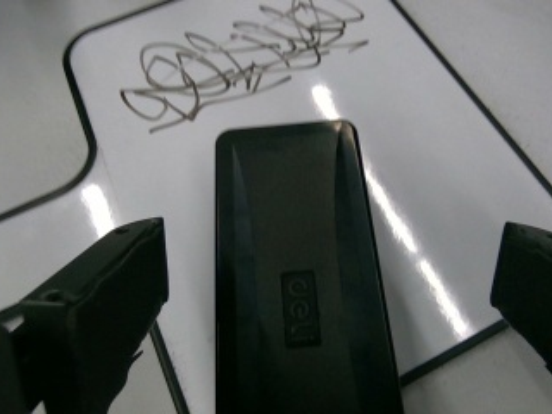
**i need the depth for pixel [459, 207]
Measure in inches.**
Approx. 5.6 inches

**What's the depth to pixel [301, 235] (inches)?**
Approx. 4.4 inches

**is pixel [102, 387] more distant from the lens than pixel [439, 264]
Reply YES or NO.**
NO

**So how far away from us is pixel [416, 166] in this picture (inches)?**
Approx. 5.9 inches

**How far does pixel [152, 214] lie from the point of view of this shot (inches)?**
Approx. 6.0 inches

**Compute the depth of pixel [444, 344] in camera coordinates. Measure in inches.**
Approx. 4.9 inches

